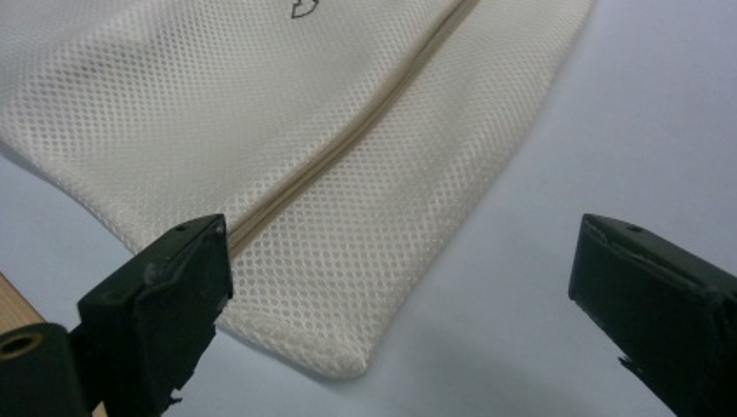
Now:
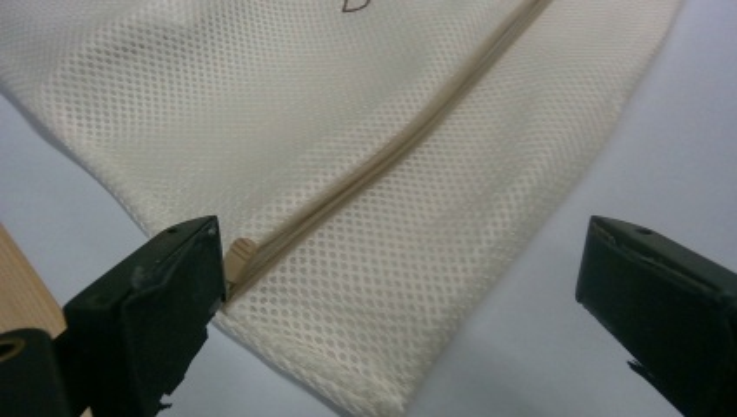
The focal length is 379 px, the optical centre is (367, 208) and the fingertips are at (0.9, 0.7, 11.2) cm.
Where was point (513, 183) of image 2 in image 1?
[455, 156]
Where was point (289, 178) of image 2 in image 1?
[249, 172]
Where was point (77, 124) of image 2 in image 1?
[42, 142]
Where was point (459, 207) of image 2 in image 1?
[408, 183]
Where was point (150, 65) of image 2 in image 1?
[110, 81]
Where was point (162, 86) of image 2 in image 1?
[124, 100]
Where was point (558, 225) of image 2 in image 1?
[499, 190]
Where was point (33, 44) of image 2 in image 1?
out of view
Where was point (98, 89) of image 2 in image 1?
[60, 108]
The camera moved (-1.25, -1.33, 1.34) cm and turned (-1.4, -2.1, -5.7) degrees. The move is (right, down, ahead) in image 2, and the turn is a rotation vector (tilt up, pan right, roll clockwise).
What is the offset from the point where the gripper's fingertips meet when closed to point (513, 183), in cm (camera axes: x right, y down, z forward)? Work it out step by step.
In image 1: (455, 156)
Lens distortion: small
Corrected for the turn = (455, 156) rotated by (1.4, 2.1, 5.7) degrees = (475, 156)
Disparity in x = 475 − 513 = -38 px
Pixels from centre = 475 − 367 = 108 px
Depth = (focal length × move right − pixels from centre × move ahead) / disparity = (379 × (-1.25) − 108 × 1.34) / (-38) = (-473.75 − 144.72) / (-38) = -618.47 / (-38) = 16.3 cm
Right of the camera = (x − centre x) × depth / focal length = (513 − 367) × 16.3 / 379 = 6.3 cm
Down from the camera = (y − centre y) × depth / focal length = (183 − 208) × 16.3 / 379 = -1.1 cm
From the fingertips = (right, down, depth) − fingertips = (6.3, -1.1, 16.3) − (0.9, 0.7, 11.2) = (5.4, -1.8, 5.1) cm
Between the fingers? no
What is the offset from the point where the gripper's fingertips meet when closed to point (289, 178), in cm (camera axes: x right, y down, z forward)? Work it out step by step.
In image 1: (249, 172)
Lens distortion: small
Corrected for the turn = (249, 172) rotated by (1.4, 2.1, 5.7) degrees = (268, 152)
Disparity in y = 152 − 178 = -26 px
Pixels from centre = 152 − 208 = -56 px
Depth = (focal length × move down − pixels from centre × move ahead) / disparity = (379 × (-1.33) − (-56) × 1.34) / (-26) = (-504.07 − (-75.04)) / (-26) = -429.03 / (-26) = 16.5 cm
Right of the camera = (x − centre x) × depth / focal length = (289 − 367) × 16.5 / 379 = -3.4 cm
Down from the camera = (y − centre y) × depth / focal length = (178 − 208) × 16.5 / 379 = -1.3 cm
From the fingertips = (right, down, depth) − fingertips = (-3.4, -1.3, 16.5) − (0.9, 0.7, 11.2) = (-4.3, -2.0, 5.3) cm
Between the fingers? no
